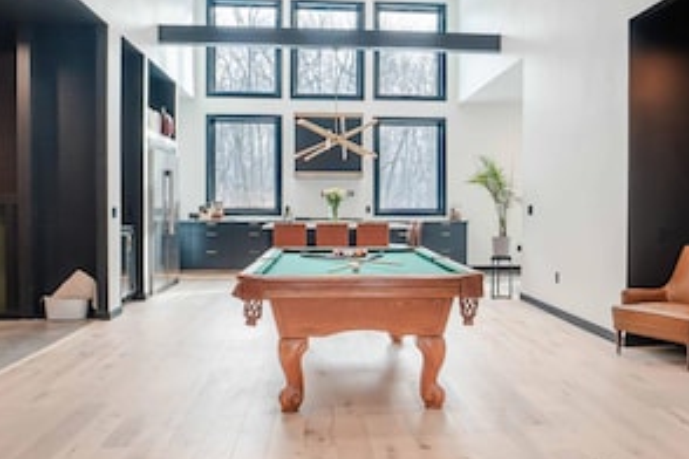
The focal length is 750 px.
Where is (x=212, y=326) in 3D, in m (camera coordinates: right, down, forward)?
(-1.18, 0.88, 6.90)

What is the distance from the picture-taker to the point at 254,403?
4.26 metres

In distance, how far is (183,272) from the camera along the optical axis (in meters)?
11.6

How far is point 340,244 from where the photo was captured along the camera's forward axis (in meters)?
9.04

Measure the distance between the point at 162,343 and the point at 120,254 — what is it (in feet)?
7.00

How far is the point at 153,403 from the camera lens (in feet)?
14.0

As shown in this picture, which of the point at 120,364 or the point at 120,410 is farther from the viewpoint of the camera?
the point at 120,364

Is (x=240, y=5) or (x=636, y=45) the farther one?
(x=240, y=5)

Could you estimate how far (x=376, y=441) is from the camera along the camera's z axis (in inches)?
140

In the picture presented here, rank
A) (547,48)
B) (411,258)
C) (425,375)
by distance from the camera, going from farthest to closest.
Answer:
1. (547,48)
2. (411,258)
3. (425,375)

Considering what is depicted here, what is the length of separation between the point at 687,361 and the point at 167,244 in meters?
6.84

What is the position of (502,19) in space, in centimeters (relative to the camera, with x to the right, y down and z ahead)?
(207, -272, 954)

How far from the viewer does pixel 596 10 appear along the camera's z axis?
635cm

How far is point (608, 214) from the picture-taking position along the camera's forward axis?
6.12 metres

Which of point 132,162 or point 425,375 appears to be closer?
point 425,375

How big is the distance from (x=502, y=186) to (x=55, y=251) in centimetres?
688

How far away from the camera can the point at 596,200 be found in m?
6.40

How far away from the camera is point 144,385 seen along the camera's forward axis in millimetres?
4728

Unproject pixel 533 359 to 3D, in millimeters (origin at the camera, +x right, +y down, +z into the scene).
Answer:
(1385, 946, 5380)

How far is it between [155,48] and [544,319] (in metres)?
5.66

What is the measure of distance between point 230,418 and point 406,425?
93 cm

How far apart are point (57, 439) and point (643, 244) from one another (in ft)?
14.1

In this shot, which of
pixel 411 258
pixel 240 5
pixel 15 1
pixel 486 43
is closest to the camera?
pixel 411 258
